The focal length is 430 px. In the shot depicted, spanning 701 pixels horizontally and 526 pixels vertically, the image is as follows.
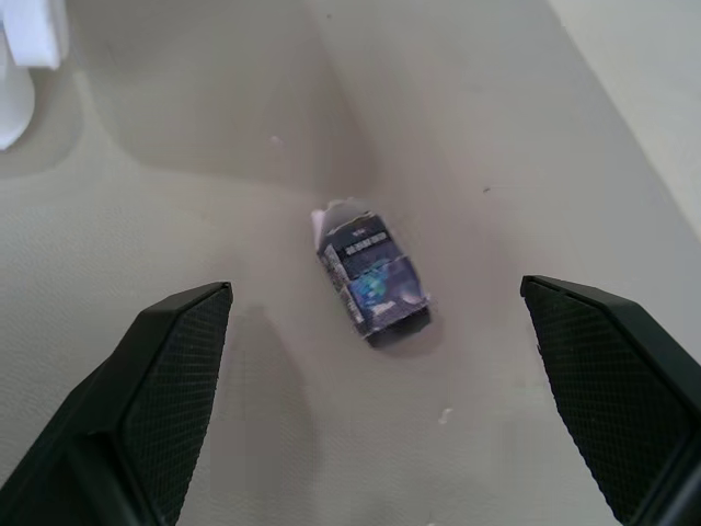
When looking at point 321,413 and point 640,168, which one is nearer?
point 321,413

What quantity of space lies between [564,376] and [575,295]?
0.02 meters

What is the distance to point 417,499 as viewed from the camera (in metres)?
0.10

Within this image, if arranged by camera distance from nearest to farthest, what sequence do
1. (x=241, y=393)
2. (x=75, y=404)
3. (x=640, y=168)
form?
(x=75, y=404) → (x=241, y=393) → (x=640, y=168)

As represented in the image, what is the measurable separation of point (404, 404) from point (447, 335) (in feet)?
0.07

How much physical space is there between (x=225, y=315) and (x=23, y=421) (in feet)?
0.14

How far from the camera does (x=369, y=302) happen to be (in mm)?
101

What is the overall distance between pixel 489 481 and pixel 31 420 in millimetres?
100

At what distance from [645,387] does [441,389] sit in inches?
1.98

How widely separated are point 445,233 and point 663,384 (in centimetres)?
7.0

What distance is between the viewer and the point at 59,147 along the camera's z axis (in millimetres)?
109

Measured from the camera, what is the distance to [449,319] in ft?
0.37

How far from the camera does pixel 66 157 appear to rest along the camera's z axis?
0.356 ft

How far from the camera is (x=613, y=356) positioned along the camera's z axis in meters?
0.07

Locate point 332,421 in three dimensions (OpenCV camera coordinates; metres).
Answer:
(-0.003, 0.037, 0.102)

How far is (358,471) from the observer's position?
0.10 metres

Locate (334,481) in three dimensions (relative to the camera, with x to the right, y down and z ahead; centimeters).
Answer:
(-0.2, 4.9, 9.7)

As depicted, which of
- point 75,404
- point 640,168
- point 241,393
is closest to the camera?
point 75,404

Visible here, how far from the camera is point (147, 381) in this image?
62mm

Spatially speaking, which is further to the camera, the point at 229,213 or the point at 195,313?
the point at 229,213

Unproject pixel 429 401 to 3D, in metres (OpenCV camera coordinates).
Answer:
(0.021, 0.034, 0.106)

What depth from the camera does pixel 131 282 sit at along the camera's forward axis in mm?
101
